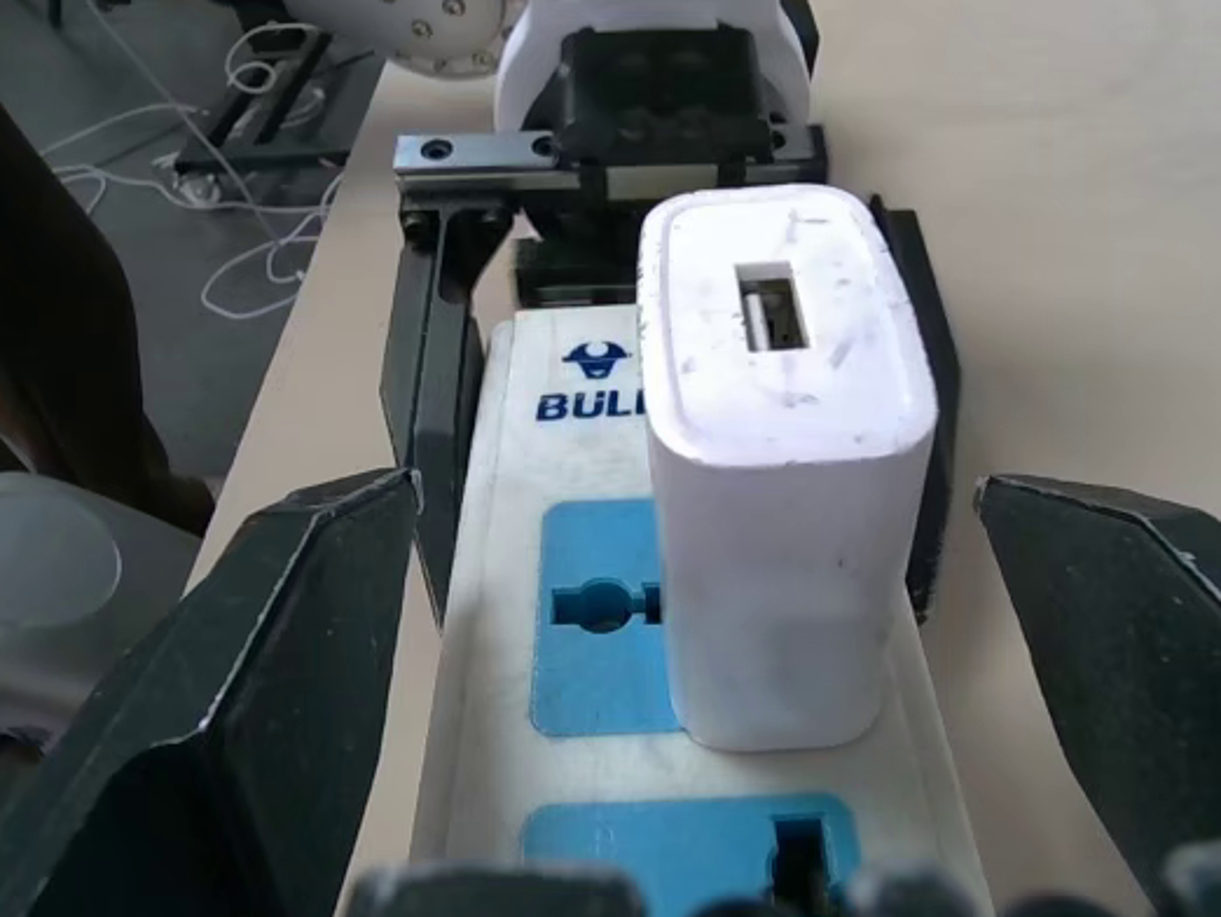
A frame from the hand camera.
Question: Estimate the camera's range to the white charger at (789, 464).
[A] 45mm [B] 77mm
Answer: B

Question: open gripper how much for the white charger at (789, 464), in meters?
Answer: 0.024m

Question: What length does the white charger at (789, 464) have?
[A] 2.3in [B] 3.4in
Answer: A

